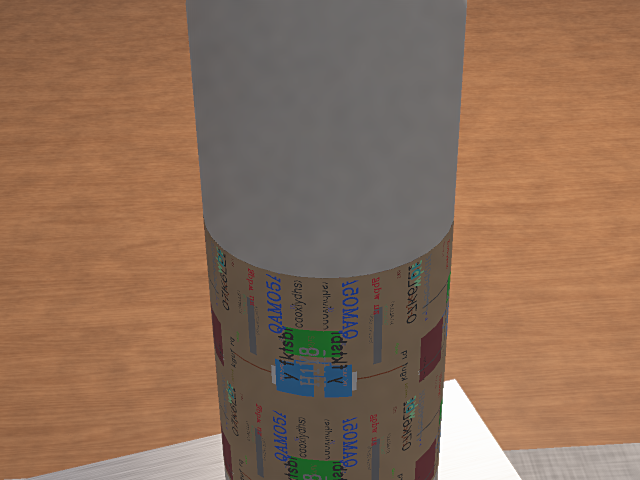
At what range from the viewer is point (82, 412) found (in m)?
1.76

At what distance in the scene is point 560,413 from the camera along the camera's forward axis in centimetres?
174.6

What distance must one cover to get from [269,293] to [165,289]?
1705mm

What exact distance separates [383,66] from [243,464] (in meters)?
0.17

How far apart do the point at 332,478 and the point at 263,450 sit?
0.089 ft

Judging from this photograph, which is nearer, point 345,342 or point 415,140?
point 415,140

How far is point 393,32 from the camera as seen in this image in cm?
31.4

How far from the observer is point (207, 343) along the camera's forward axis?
75.08 inches

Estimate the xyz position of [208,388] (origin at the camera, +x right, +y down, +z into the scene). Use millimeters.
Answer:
(-182, 242, 1808)

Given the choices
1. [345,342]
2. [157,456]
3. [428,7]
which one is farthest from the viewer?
[157,456]

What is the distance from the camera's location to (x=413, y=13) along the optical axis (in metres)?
0.32

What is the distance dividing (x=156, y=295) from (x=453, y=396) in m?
1.53

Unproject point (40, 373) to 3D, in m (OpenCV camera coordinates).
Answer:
(-0.466, 0.223, 1.846)

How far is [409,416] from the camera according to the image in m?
0.40

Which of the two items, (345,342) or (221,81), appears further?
(345,342)

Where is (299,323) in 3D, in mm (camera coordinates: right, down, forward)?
(-7, 27, 364)

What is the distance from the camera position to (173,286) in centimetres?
205.1

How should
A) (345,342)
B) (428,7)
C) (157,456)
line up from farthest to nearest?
(157,456) > (345,342) > (428,7)

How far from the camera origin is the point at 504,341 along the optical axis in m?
1.90

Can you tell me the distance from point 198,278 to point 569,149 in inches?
36.36

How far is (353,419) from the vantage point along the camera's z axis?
0.39 meters

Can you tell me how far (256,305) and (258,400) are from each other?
0.139 ft

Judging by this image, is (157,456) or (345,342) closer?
(345,342)
